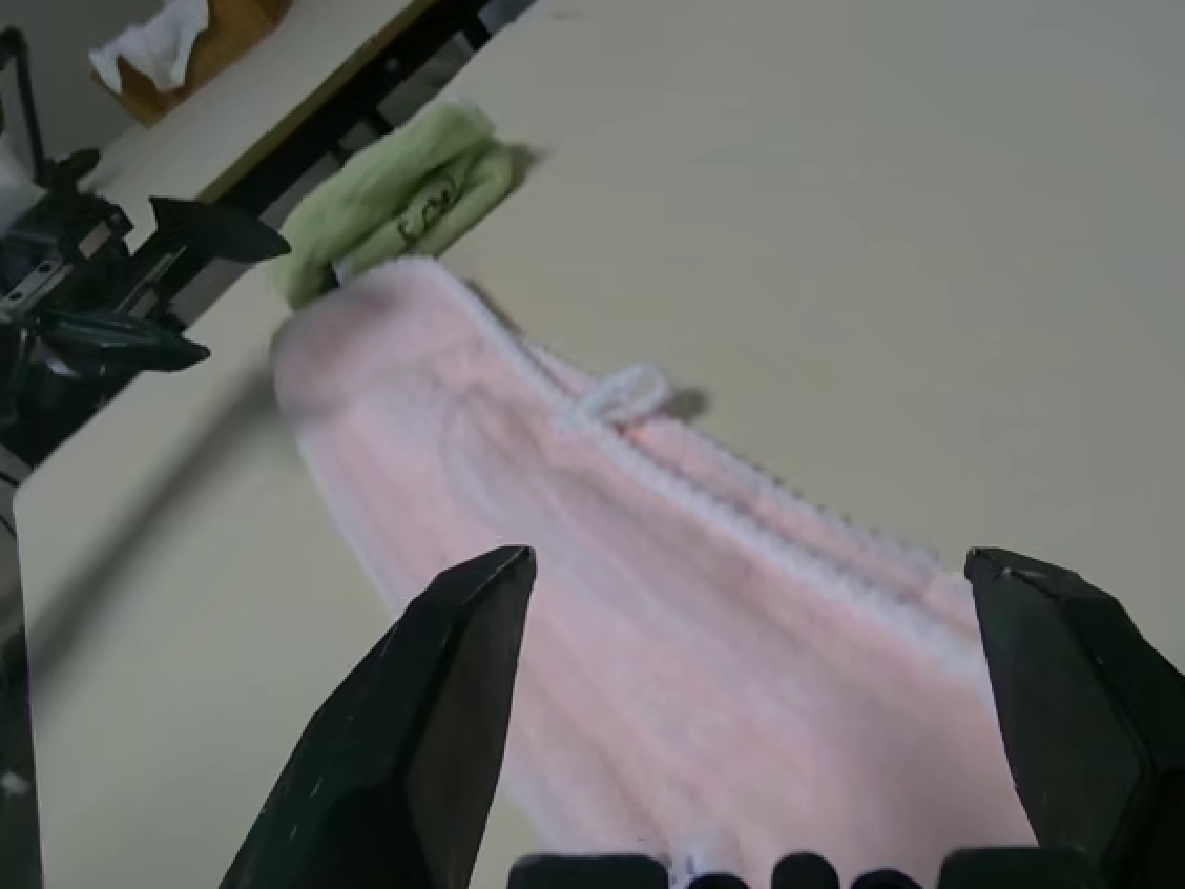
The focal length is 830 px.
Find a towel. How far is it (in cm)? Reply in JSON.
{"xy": [417, 188], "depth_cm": 51.2}
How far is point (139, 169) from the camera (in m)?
1.381
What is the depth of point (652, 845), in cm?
21.1
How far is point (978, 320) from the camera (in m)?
0.267
